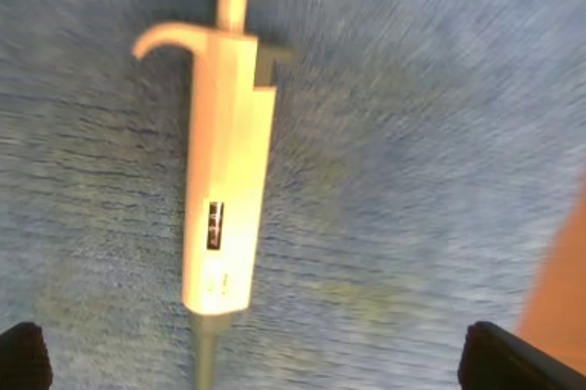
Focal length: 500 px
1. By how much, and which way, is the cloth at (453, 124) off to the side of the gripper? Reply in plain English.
Something like 84 millimetres to the right.
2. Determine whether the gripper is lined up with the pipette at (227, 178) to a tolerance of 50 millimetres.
Yes
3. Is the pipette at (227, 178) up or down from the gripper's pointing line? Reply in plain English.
Go down.
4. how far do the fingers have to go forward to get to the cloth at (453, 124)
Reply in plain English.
Roughly 138 millimetres.
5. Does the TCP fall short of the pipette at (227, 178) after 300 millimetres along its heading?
No
